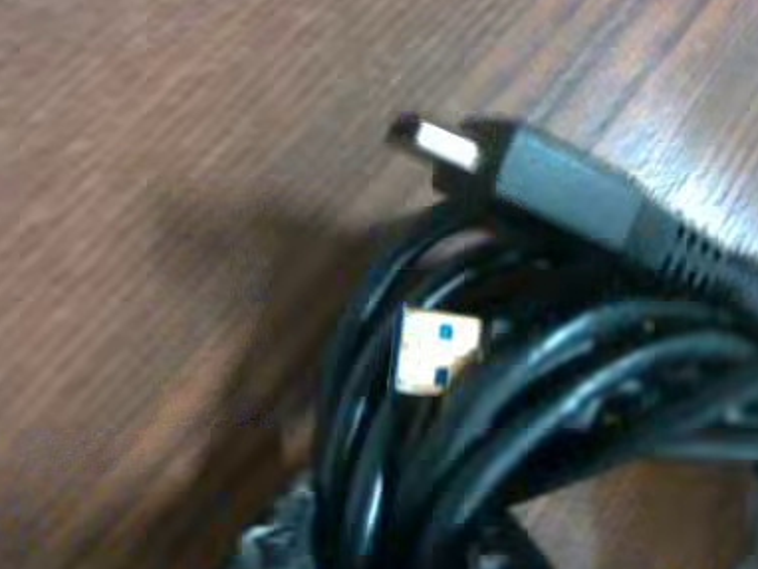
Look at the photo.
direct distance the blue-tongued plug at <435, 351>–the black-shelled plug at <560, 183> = 2.9 cm
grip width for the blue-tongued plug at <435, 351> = 1.0 cm
